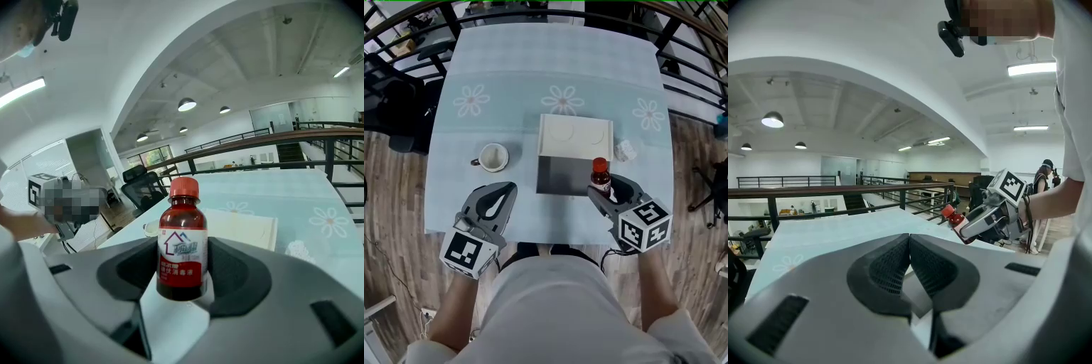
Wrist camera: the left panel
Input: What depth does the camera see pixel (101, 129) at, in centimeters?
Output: 209.5cm
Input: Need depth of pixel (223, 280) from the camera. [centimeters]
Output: 6.8cm
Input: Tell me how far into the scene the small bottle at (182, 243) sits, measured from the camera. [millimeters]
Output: 82mm
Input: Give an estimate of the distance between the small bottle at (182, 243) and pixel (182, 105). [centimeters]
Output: 311.6cm
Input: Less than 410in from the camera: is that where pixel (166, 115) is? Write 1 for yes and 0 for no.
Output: 1
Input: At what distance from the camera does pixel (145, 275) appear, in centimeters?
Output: 7.8cm
